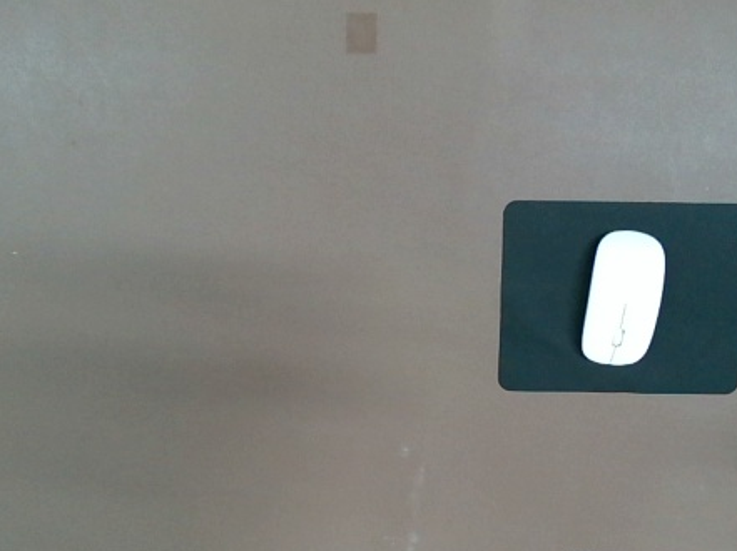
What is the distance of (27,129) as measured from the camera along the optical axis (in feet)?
1.86

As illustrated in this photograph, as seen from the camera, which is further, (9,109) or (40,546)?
(40,546)

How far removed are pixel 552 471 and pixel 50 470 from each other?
465mm

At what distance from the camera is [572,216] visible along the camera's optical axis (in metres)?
0.53

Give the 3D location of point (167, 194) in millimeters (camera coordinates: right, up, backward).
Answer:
(-167, 67, -563)

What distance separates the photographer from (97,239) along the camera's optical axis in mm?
576

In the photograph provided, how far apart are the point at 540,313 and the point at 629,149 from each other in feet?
0.49

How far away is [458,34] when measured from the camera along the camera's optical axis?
518mm

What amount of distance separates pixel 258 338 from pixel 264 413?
0.07 meters

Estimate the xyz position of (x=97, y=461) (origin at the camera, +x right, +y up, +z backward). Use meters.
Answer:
(-0.250, -0.174, -0.608)

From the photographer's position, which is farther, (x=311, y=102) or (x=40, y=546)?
(x=40, y=546)

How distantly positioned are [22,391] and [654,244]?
0.57 m

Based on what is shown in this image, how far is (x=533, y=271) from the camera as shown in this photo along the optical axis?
538 mm

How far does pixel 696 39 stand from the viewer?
0.50 meters

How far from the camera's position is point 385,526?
1.929ft

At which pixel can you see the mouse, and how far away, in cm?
[624,299], 52.1 cm

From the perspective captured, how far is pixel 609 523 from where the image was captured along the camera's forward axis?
1.850 ft

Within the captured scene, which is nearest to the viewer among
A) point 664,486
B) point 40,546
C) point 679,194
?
point 679,194
